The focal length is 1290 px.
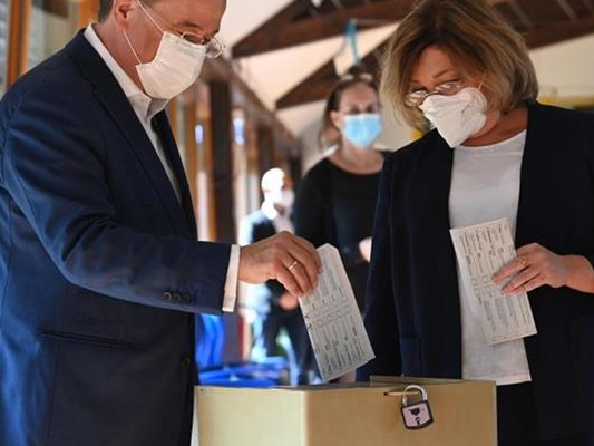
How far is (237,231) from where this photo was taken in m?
12.5

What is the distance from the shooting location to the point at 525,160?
2.35 meters

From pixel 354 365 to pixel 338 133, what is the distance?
2.46 metres

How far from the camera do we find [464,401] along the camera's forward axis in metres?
1.86

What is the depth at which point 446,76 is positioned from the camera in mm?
2454

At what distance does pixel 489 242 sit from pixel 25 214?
810 mm

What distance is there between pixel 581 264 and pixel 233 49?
26.6ft

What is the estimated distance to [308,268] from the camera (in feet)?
6.35

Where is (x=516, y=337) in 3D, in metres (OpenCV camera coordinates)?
(0.39, 0.20, 2.28)

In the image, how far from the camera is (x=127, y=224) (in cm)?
200

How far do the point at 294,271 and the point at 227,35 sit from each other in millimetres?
7738

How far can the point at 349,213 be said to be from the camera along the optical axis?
425cm

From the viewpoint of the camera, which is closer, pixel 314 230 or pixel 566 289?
pixel 566 289

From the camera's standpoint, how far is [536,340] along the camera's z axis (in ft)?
7.58

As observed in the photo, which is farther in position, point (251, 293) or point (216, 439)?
point (251, 293)

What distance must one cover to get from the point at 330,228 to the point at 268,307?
277cm

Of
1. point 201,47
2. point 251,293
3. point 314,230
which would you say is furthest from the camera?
point 251,293

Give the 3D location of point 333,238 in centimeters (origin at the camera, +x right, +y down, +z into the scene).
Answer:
(12, 5, 425)

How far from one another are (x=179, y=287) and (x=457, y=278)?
660mm

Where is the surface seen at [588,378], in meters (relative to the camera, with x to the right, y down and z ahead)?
(0.53, 0.28, 2.32)

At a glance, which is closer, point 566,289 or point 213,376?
point 566,289

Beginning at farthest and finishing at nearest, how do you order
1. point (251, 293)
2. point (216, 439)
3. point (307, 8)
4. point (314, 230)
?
point (307, 8) > point (251, 293) > point (314, 230) > point (216, 439)

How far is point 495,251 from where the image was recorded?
2.26 meters
